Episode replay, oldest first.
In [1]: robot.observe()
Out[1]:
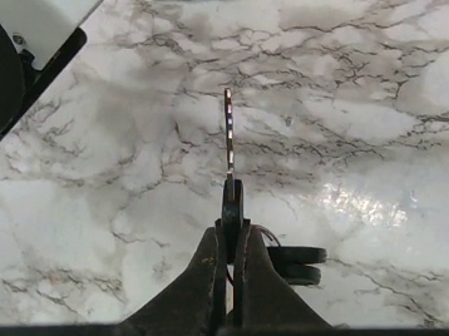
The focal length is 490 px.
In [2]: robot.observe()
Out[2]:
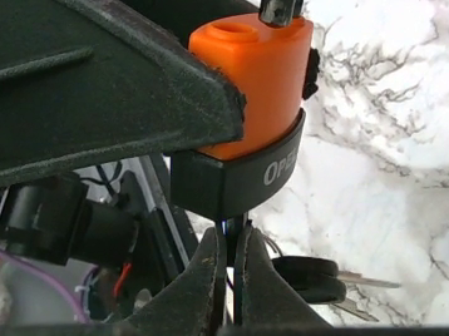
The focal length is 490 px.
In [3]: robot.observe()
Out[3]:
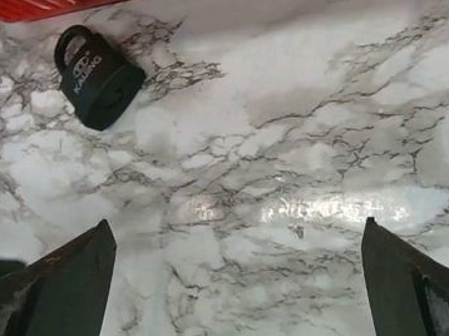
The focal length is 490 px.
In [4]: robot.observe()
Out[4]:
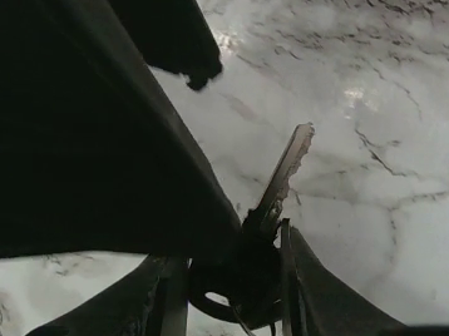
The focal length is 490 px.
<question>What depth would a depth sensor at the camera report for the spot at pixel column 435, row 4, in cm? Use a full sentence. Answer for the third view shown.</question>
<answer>The spot at pixel column 435, row 4 has a depth from the camera of 26.9 centimetres.</answer>
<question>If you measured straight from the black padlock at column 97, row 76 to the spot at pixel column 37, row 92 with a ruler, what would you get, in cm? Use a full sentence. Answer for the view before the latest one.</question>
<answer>The distance of the black padlock at column 97, row 76 from the spot at pixel column 37, row 92 is about 9.6 centimetres.</answer>
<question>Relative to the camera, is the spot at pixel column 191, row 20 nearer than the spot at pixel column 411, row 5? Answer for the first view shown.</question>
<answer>No</answer>
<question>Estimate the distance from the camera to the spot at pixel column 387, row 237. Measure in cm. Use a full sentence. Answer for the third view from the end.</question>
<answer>From where the picture was taken, the spot at pixel column 387, row 237 is about 29.3 centimetres away.</answer>
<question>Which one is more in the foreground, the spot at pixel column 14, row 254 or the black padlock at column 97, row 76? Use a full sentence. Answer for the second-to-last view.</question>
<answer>Of the spot at pixel column 14, row 254 and the black padlock at column 97, row 76, nearest the camera position is the black padlock at column 97, row 76.</answer>
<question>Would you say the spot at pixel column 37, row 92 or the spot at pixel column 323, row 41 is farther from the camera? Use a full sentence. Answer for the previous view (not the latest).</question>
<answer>Looking at the spot at pixel column 37, row 92 and the spot at pixel column 323, row 41, the one further back is the spot at pixel column 37, row 92.</answer>
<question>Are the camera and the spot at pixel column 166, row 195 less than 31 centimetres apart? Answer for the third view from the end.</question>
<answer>No</answer>
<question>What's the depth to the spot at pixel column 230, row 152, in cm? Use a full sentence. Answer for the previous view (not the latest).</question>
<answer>The distance from the camera to the spot at pixel column 230, row 152 is 32.1 centimetres.</answer>
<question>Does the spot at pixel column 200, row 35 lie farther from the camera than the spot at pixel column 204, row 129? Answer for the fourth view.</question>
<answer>No</answer>
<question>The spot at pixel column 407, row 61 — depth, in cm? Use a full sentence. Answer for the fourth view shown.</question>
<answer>Along the camera's viewing axis, the spot at pixel column 407, row 61 is 20.4 centimetres out.</answer>
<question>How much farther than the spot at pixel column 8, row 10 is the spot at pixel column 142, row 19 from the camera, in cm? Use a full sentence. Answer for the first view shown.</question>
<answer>From the camera, the spot at pixel column 142, row 19 is more distant than the spot at pixel column 8, row 10 by 23.0 centimetres.</answer>
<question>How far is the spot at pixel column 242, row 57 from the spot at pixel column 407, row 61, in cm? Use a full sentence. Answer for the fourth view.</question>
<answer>Taking depth into account, the spot at pixel column 242, row 57 and the spot at pixel column 407, row 61 are 7.4 centimetres apart.</answer>
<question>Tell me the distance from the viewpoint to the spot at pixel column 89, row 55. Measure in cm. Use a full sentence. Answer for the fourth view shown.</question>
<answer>Measured from the camera, the spot at pixel column 89, row 55 is 6.8 centimetres away.</answer>
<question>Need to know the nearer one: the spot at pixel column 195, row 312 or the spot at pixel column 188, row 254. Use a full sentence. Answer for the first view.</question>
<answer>From the camera's viewpoint, the closer of the spot at pixel column 195, row 312 and the spot at pixel column 188, row 254 is the spot at pixel column 195, row 312.</answer>
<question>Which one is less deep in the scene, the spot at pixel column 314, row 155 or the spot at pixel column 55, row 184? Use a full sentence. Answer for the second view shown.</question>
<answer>The spot at pixel column 314, row 155 and the spot at pixel column 55, row 184 differ in depth, and the closer of them is the spot at pixel column 314, row 155.</answer>
